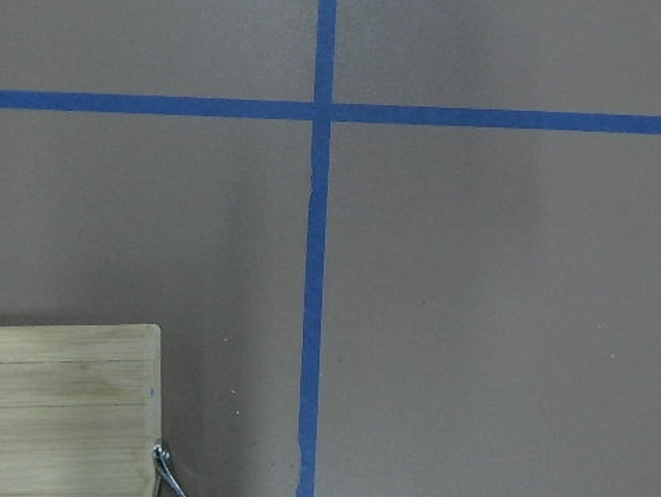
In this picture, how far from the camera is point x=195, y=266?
approximately 358 millimeters

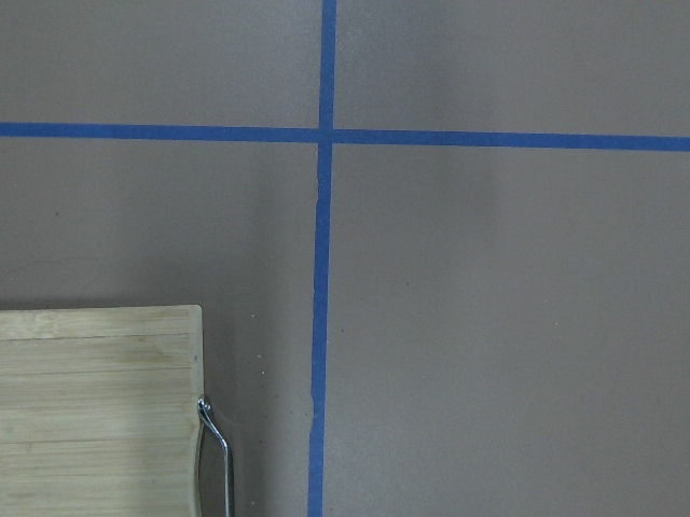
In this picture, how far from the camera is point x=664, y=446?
approximately 356 millimeters

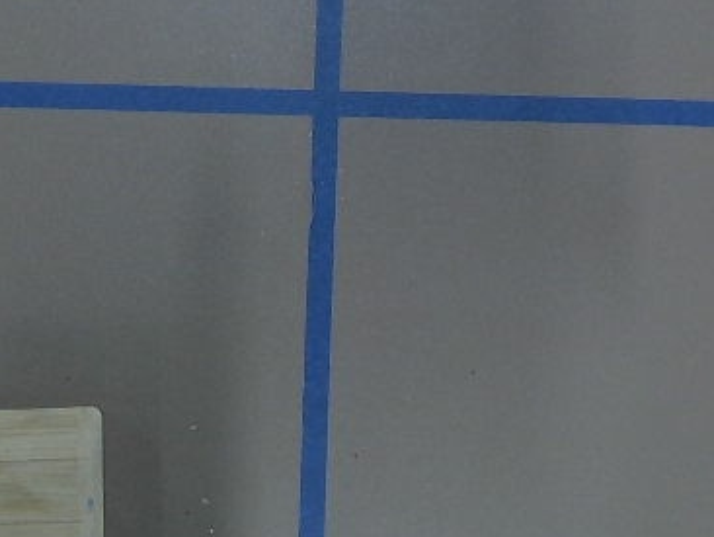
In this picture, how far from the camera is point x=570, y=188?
approximately 362 millimeters

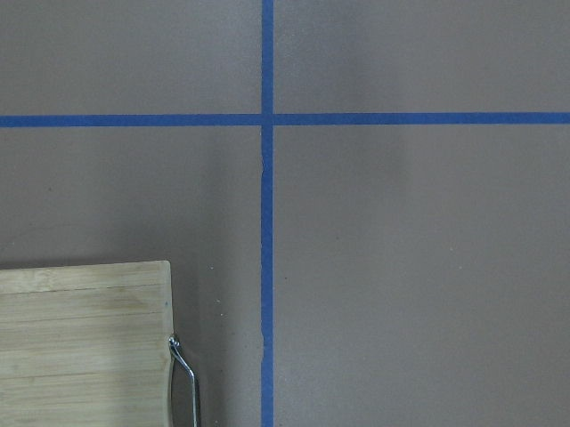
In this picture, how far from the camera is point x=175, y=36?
approximately 364 millimeters

